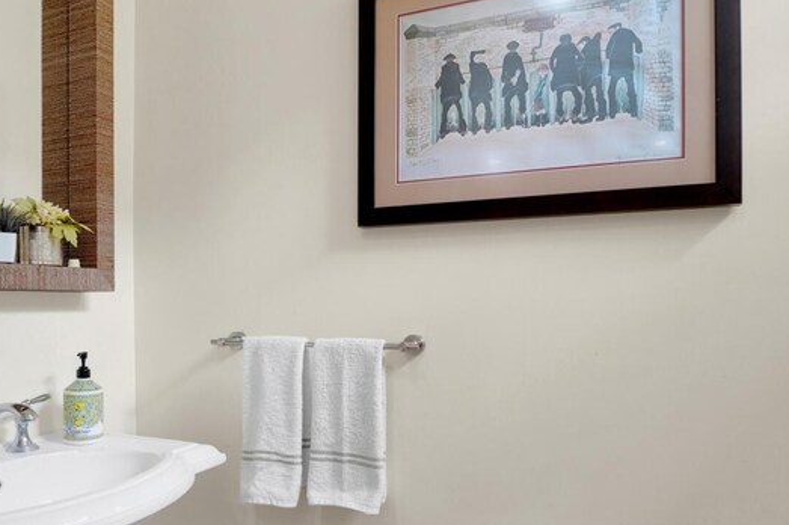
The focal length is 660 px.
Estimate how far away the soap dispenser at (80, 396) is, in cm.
138.2
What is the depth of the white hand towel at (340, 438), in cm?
138.7
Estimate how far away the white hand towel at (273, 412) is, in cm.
143.8
